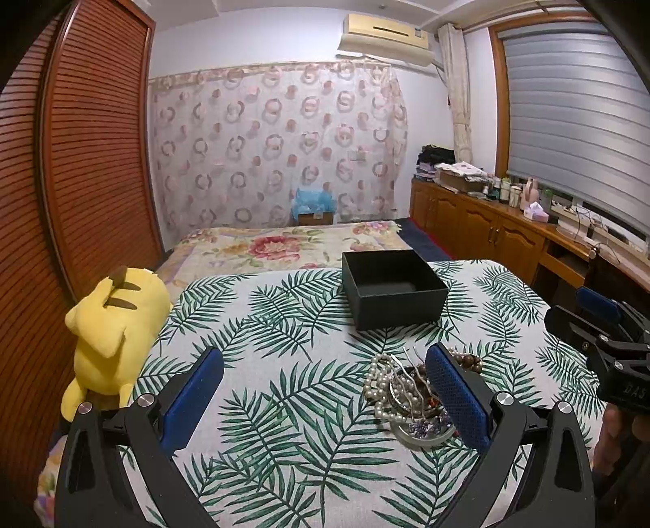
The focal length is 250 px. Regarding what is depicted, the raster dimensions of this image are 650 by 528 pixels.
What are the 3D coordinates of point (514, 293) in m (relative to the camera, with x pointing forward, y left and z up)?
(0.386, -0.372, -0.034)

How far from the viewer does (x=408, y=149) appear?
207.9 centimetres

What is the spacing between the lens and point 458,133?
174.0 centimetres

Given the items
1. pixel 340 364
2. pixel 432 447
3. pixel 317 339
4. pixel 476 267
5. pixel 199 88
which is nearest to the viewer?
pixel 432 447

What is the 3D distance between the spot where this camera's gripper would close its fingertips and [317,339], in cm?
19.0

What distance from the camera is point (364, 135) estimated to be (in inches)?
76.90

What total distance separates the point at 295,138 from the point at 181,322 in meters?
1.998

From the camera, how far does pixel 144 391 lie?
0.219 m

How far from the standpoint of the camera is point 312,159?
2015 mm

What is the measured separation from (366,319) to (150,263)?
1.210 m

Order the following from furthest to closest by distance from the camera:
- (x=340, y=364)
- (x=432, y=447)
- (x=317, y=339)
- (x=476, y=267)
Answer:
(x=476, y=267)
(x=317, y=339)
(x=340, y=364)
(x=432, y=447)

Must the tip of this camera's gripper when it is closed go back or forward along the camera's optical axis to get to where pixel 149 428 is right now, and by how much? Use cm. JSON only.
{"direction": "back", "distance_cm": 8.1}

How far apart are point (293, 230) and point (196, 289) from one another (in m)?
1.087

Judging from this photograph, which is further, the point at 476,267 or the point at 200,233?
the point at 200,233

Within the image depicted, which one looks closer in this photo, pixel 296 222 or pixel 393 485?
pixel 393 485

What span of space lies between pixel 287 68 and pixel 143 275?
2.026m

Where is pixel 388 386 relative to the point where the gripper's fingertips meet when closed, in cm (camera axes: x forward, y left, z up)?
(9.7, -6.4, -7.5)

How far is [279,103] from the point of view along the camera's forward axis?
1.714 metres

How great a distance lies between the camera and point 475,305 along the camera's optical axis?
0.363 meters

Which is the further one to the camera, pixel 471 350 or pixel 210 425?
pixel 471 350

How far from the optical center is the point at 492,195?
1.520 meters

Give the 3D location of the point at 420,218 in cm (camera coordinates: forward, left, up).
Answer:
(219.1, -90.7, 54.3)

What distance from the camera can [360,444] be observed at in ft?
0.619

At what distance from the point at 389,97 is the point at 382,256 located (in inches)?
85.35

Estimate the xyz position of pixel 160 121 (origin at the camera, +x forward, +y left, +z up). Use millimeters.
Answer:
(1516, 1429, 1352)

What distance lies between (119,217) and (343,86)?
6.509ft

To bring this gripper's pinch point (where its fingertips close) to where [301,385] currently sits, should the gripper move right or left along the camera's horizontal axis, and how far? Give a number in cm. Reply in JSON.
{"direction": "left", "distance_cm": 2.5}
